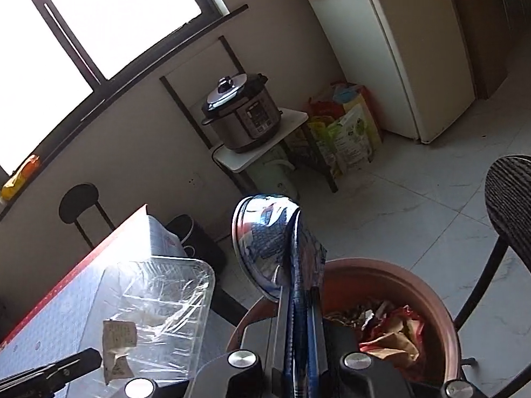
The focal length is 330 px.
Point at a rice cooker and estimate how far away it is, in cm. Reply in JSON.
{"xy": [240, 112], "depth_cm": 120.3}
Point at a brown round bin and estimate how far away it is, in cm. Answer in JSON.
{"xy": [352, 280], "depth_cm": 38.4}
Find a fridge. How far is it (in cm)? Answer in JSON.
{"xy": [394, 32], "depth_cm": 115.0}
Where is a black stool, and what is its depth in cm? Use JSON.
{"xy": [79, 198], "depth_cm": 115.2}
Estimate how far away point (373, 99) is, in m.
1.604
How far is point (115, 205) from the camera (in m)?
1.436
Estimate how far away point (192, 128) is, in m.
1.516
